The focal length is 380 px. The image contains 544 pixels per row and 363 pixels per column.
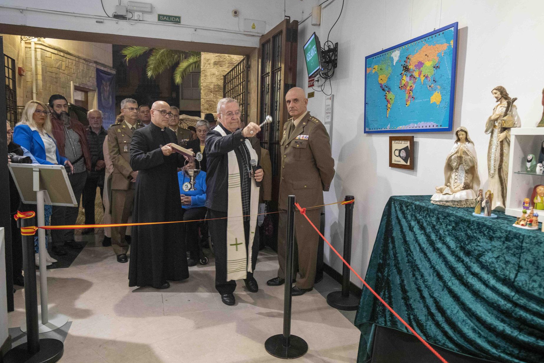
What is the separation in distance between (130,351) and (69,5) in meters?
3.80

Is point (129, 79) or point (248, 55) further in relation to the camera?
point (129, 79)

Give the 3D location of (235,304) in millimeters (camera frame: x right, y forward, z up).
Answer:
(-303, 3186, -1027)

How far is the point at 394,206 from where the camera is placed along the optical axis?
2.22 meters

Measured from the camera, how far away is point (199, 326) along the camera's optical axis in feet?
9.16

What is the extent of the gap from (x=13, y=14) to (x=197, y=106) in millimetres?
15378

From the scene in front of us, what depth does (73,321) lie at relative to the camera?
2839mm

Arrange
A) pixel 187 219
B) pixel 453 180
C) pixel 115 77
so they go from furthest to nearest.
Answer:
pixel 115 77, pixel 187 219, pixel 453 180

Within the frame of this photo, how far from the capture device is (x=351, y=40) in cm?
348

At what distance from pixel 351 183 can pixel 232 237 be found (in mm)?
1199

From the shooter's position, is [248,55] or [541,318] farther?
[248,55]

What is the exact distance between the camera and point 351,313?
3.07m

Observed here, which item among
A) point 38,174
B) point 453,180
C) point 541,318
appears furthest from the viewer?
point 38,174

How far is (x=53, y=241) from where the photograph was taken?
15.3ft

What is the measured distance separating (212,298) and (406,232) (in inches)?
73.7

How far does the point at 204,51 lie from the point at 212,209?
2.77 meters

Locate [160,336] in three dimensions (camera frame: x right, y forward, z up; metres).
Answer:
(-0.78, 2.64, -1.08)

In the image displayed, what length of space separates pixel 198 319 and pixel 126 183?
6.63 feet

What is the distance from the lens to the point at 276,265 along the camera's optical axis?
421cm

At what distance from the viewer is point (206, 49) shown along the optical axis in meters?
4.92

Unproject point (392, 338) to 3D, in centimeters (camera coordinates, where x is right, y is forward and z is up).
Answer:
(68, 217, -89)

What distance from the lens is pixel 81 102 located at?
11.7 m

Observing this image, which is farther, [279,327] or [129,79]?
[129,79]
